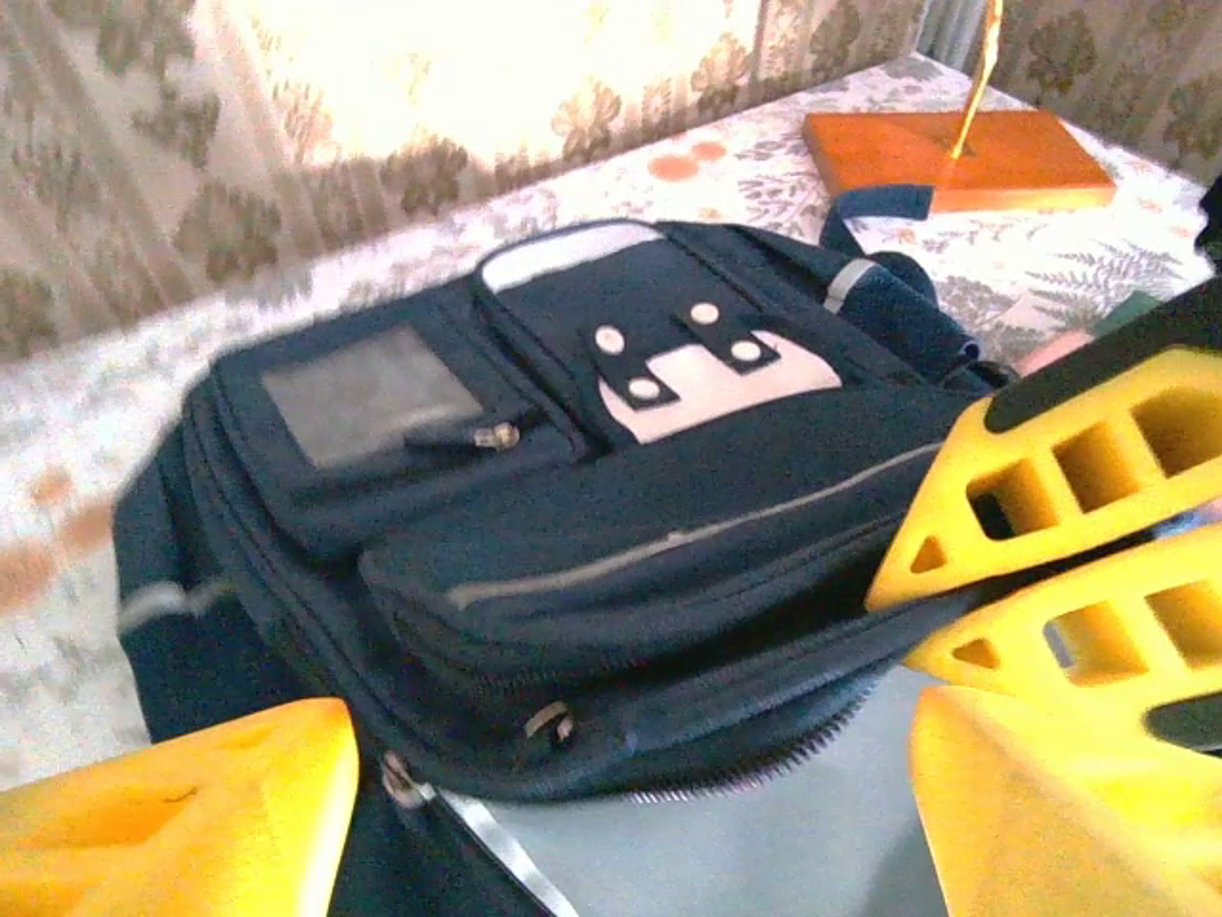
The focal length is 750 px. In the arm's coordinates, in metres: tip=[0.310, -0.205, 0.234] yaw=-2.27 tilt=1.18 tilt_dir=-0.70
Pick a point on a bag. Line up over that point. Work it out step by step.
Bag: pixel (587, 430)
Spot straight below the gripper: (629, 804)
Gap right in the picture ~ -0.015 m
Gap up in the picture ~ 0.189 m
Picture right, in the arm's axes = (cos(yaw), sin(yaw)) = (cos(-2.27), sin(-2.27)) = (-0.644, -0.765)
Picture up, in the arm's axes = (-sin(yaw), cos(yaw)) = (0.765, -0.644)
Move = gap right * picture right + gap up * picture up = -0.015 * (-0.644, -0.765) + 0.189 * (0.765, -0.644) = (0.154, -0.110) m
Goal = tip + move = (0.310, -0.205) + (0.154, -0.110) = (0.464, -0.315) m
Length of the move = sqrt(0.154**2 + (-0.110)**2) = 0.189 m
Lined up before moving (within 0.02 m)? 0.189 >= 0.02, so no
